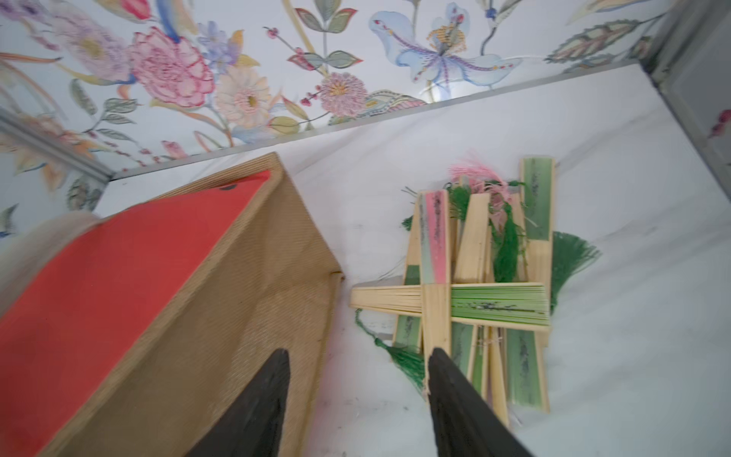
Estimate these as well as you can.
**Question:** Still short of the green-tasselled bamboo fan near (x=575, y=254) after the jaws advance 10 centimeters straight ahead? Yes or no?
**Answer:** yes

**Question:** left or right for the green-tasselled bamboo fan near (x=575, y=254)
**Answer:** right

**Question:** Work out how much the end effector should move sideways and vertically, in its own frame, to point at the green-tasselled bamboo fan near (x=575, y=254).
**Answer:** 23.7 centimeters to the right, then 6.9 centimeters down

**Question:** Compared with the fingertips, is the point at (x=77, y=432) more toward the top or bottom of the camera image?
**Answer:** bottom

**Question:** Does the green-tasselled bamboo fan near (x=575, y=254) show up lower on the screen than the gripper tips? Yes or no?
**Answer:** no

